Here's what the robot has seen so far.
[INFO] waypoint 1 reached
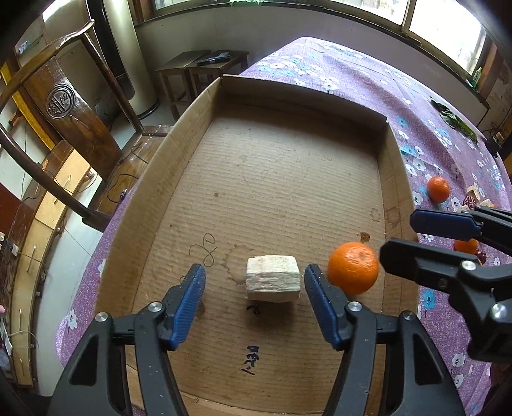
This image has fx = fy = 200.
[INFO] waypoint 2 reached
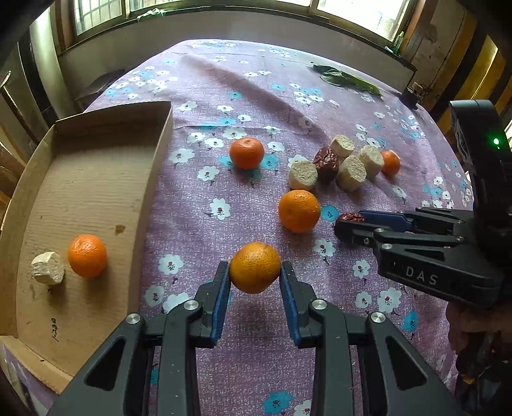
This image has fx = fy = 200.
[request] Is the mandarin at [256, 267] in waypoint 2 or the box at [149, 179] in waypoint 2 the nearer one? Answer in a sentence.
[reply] It's the mandarin.
